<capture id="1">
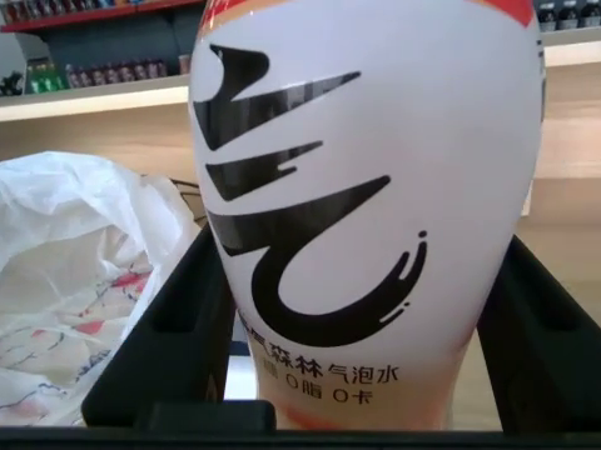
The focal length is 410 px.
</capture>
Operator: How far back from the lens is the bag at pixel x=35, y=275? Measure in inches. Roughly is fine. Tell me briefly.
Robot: Around 19 inches.
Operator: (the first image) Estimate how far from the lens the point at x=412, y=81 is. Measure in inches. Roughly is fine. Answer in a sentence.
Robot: The camera is 2 inches from the point at x=412, y=81.
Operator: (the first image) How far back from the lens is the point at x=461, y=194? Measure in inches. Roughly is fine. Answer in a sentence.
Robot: I'd estimate 3 inches.
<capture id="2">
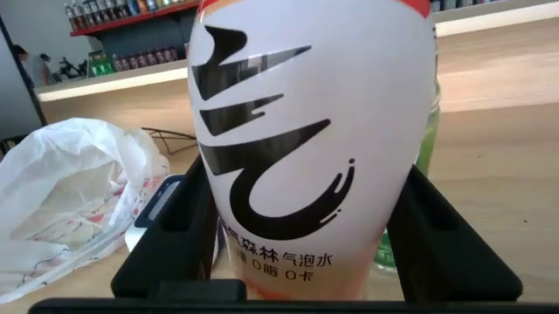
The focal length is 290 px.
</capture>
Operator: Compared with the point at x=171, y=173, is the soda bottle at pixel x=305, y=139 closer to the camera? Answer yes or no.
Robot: yes
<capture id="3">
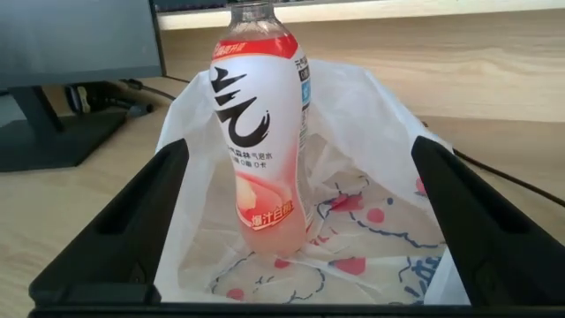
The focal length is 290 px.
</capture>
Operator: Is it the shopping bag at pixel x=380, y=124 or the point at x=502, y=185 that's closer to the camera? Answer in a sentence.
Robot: I'd say the shopping bag at pixel x=380, y=124.
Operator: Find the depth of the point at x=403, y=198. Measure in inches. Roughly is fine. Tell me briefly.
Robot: About 11 inches.
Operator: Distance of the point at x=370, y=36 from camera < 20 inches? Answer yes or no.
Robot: yes
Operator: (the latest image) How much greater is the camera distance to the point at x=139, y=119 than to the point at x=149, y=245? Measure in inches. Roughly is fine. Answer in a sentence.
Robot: My estimate is 18 inches.
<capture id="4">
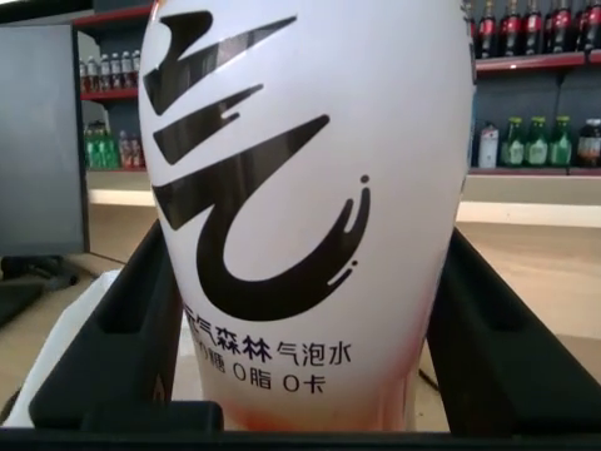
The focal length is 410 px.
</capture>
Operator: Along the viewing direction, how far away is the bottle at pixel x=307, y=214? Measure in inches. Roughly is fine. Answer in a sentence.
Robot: I'd say 3 inches.
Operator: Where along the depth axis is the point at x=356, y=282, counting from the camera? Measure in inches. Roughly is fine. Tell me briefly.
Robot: 3 inches or so.
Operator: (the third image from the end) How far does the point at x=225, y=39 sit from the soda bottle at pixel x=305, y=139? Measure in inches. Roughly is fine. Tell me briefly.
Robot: About 1 inch, straight-line.
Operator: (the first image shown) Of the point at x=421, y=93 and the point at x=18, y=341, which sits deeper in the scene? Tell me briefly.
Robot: Farther: the point at x=18, y=341
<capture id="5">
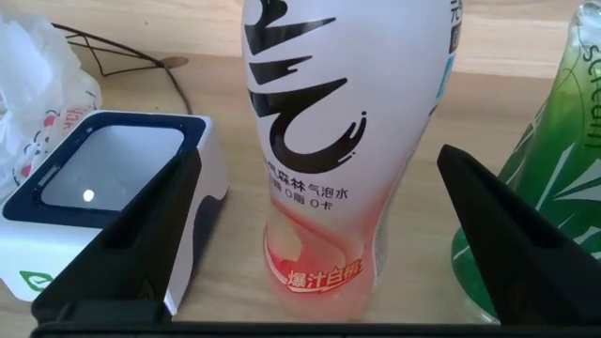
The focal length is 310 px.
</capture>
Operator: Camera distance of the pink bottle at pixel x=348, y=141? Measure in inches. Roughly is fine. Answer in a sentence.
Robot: It's about 3 inches away.
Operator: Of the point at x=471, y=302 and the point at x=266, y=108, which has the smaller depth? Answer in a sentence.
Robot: It's the point at x=266, y=108.
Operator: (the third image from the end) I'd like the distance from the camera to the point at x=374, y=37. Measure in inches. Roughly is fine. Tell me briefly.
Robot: Looks like 16 inches.
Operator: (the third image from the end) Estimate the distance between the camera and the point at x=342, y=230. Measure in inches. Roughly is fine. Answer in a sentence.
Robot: It's 10 inches away.
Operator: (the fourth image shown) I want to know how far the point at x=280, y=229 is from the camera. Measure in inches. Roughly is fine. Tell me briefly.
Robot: Around 3 inches.
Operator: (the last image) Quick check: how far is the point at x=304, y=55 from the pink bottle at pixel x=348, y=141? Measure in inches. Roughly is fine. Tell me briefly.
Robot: 1 inch
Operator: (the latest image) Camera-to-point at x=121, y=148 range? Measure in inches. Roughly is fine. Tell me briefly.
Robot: Approximately 8 inches.
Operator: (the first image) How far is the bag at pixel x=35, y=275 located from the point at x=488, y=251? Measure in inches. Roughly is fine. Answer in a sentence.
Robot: They're about 20 inches apart.
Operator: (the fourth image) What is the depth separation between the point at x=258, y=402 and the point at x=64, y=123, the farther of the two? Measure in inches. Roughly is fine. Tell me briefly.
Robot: Approximately 15 inches.
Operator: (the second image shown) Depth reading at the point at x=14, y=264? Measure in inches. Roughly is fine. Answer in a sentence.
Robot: That's 15 inches.
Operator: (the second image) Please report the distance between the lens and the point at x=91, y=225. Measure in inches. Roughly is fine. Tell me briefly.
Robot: Depth: 18 inches.
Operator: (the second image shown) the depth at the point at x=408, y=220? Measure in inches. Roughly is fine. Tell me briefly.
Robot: 3 inches from the camera.
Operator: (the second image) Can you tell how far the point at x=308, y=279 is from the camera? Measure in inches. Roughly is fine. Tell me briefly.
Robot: 4 inches or so.
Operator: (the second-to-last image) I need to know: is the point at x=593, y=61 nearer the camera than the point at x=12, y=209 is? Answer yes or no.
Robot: no
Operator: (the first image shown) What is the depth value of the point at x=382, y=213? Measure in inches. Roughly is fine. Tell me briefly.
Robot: Depth: 3 inches.
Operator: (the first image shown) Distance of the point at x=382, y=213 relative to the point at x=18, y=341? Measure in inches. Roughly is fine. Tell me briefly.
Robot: Roughly 17 inches in a straight line.
